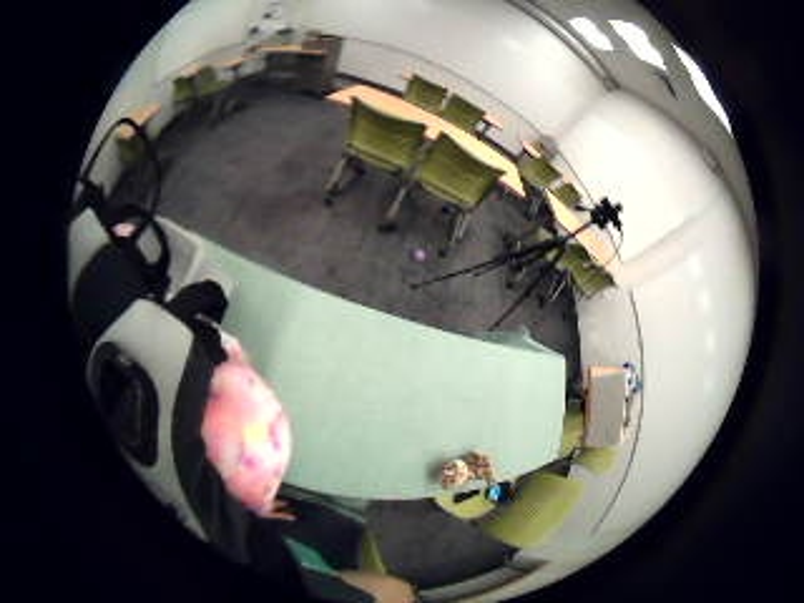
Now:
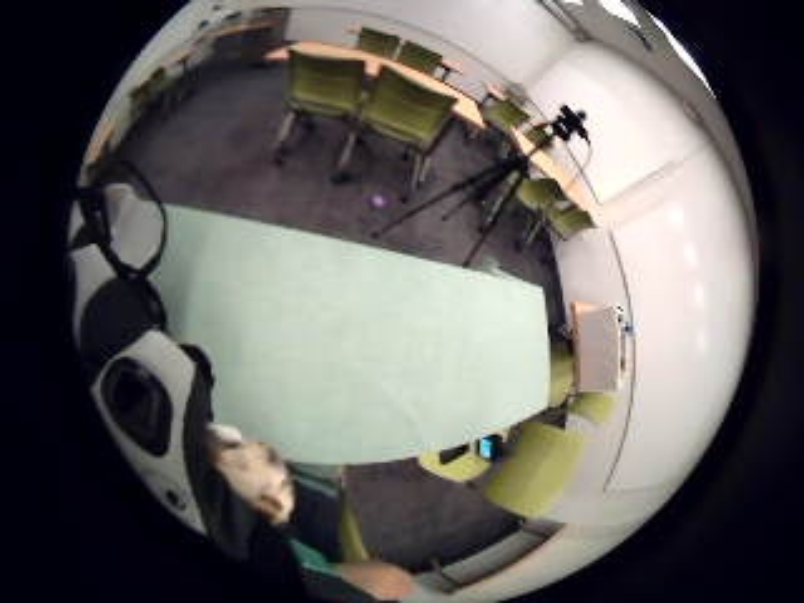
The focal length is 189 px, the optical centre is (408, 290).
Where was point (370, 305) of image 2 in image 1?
[433, 382]
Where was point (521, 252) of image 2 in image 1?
[545, 308]
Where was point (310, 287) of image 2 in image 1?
[388, 366]
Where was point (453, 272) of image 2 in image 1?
[493, 349]
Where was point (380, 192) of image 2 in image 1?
[422, 245]
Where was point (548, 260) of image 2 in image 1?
[570, 315]
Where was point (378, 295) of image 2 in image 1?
[439, 374]
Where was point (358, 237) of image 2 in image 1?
[398, 286]
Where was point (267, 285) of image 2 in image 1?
[352, 361]
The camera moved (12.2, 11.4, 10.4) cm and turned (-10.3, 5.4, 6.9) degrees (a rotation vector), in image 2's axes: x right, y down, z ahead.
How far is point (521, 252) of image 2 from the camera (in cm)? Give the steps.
Match in image 1: (545, 308)
Lens distortion: too large to triangulate
Depth ≈ 194.6 cm
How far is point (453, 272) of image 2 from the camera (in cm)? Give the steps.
Match in image 1: (493, 349)
Lens distortion: too large to triangulate
Depth ≈ 50.5 cm
